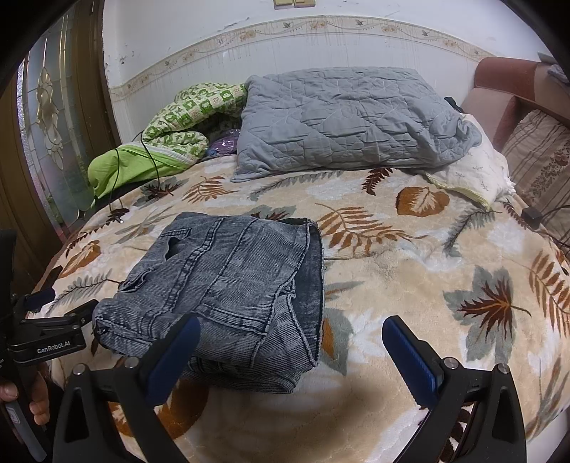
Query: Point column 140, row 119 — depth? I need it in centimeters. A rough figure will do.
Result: Its depth is about 84 cm.
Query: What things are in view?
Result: Bed, leaf-print sheet, denim garment, blankets, door, gripper.
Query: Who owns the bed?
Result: Can't tell from the photo.
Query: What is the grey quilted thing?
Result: It looks like a folded quilt or bedspread.
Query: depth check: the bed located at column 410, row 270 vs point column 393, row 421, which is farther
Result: Farther: the bed located at column 410, row 270
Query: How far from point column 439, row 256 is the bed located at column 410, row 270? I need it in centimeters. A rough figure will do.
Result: Estimated: 8 cm.
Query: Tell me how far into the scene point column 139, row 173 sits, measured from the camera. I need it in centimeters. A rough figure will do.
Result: Maybe 50 cm.
